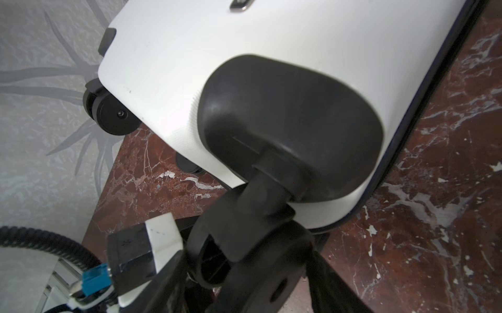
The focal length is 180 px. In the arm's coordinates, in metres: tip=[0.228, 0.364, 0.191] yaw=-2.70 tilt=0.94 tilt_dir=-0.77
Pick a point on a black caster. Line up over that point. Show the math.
Black caster: at (114, 118)
Spot straight below the gripper: (299, 243)
Offset right in the image ≈ -0.187 m
Offset up in the image ≈ 0.144 m
Image right, in the arm's axes = (cos(yaw), sin(yaw)) = (cos(-2.70), sin(-2.70)) = (-0.904, -0.427)
Image up, in the arm's axes = (-sin(yaw), cos(yaw)) = (0.427, -0.904)
Move = offset right * image right + offset up * image up = -0.187 * (-0.904, -0.427) + 0.144 * (0.427, -0.904) = (0.231, -0.050) m
New position = tip + move = (0.228, 0.364) + (0.231, -0.050) = (0.459, 0.314) m
Length of the move = sqrt(0.231^2 + (-0.050)^2) = 0.236 m
Lined up to begin with (within 0.02 m)? 0.236 >= 0.02, so no
